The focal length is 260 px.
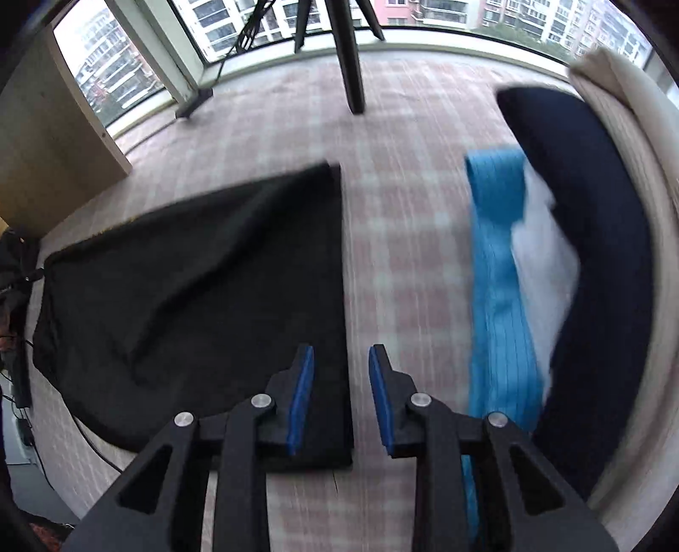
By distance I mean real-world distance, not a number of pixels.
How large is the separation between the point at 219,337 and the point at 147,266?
4.23 inches

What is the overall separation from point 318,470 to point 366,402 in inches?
2.37

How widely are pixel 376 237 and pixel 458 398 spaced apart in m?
0.12

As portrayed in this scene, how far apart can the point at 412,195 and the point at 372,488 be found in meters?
0.21

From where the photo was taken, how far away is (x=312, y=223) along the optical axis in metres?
0.18

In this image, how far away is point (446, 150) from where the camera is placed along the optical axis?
19.3 cm

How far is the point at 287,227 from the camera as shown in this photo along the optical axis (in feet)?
0.59

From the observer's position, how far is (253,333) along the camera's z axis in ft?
0.53

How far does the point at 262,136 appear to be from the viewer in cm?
22.0

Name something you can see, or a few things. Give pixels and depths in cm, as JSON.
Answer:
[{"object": "pink plaid worktop", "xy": [408, 263], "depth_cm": 17.0}]

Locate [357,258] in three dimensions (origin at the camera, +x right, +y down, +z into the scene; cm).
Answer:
(1.2, -1.4, 17.6)

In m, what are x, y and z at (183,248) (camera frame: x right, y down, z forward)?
(-0.129, -0.026, 0.187)

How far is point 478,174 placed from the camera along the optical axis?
0.410 ft

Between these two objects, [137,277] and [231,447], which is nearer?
[231,447]

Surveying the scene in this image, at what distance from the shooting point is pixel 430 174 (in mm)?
188

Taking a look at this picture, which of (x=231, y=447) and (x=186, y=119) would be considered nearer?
(x=231, y=447)

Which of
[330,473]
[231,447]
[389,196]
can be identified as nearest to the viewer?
[231,447]

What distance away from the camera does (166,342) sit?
0.17m
